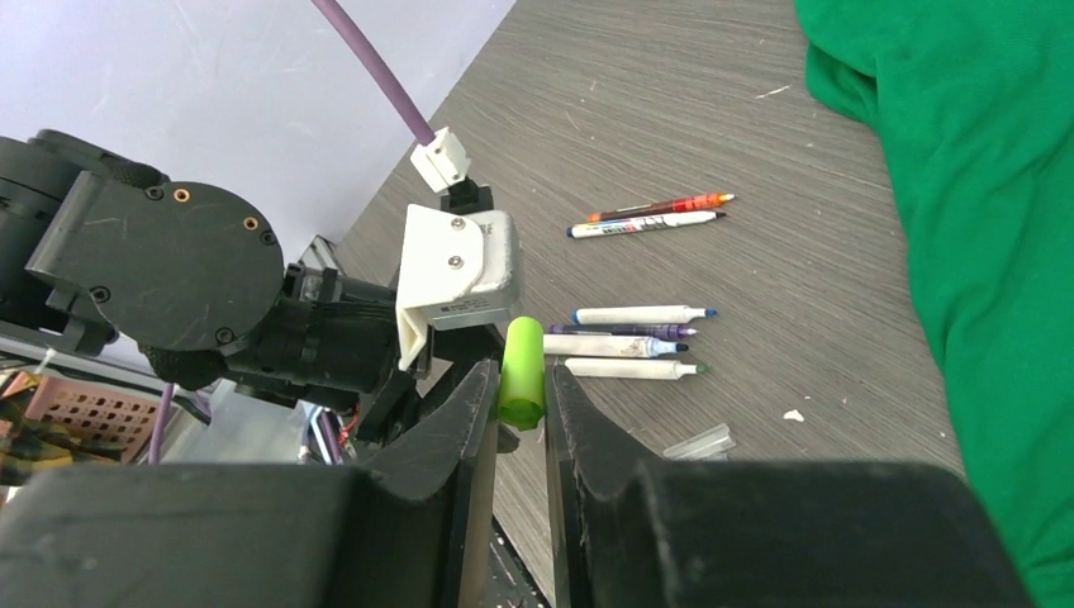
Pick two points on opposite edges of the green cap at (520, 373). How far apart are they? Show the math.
True size: about 1.1 cm
Edges: (502, 373), (543, 373)
Size in pixels = 543 - 502 = 41 px
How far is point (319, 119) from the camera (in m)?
0.703
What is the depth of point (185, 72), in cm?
60.9
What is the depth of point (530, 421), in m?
0.132
